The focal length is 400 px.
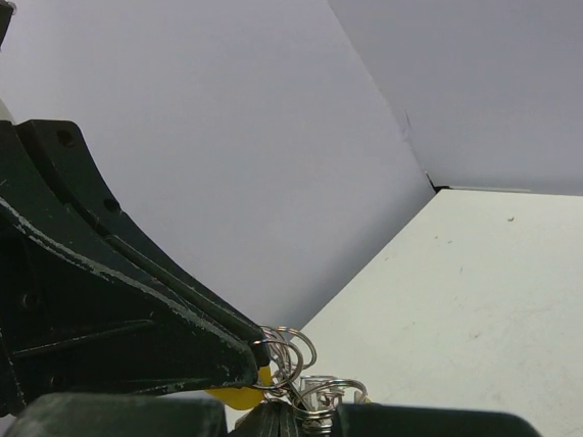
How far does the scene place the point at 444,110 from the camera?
2.314 feet

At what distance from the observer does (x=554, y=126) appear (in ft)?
1.890

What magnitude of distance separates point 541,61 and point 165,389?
611 mm

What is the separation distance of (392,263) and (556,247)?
9.67 inches

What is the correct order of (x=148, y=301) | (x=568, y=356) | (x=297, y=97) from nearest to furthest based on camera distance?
(x=148, y=301), (x=568, y=356), (x=297, y=97)

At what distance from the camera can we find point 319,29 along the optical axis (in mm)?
699

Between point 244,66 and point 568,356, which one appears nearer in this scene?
point 568,356

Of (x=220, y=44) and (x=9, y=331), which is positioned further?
(x=220, y=44)

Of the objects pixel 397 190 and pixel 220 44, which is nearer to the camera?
pixel 220 44

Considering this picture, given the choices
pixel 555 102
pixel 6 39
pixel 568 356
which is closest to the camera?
pixel 568 356

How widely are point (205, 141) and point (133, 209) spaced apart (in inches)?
6.16

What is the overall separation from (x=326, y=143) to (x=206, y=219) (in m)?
0.256

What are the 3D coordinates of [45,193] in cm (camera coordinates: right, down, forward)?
(-7.4, -0.8, 11.8)

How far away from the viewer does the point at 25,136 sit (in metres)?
0.129

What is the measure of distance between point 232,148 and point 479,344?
1.494 feet

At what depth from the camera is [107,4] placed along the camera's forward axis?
55.6 centimetres

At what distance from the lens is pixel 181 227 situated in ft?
2.128

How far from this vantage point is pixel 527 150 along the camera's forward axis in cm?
63.3

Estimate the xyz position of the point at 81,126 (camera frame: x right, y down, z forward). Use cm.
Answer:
(-30.2, -13.3, 56.5)

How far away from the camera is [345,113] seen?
0.746 metres

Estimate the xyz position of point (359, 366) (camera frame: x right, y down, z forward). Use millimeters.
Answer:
(95, 204, 557)

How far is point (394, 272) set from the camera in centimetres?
67.8

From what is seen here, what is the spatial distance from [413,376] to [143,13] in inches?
24.39
